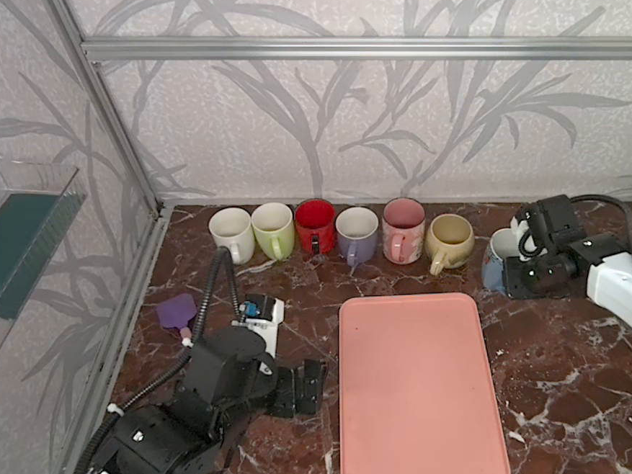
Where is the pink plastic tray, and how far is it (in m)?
(416, 393), 0.932 m
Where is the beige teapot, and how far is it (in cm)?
(449, 237), 110.8 cm
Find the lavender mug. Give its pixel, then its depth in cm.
(357, 227), 112.3 cm
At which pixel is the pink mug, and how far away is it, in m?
(403, 226), 1.031 m
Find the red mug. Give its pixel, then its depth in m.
(316, 219), 1.098 m
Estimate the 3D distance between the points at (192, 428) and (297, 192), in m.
0.812
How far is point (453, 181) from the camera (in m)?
1.254
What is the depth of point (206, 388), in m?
0.504
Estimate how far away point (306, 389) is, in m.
0.646
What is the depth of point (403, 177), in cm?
123.4
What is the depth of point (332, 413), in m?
0.921
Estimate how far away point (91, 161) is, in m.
1.041
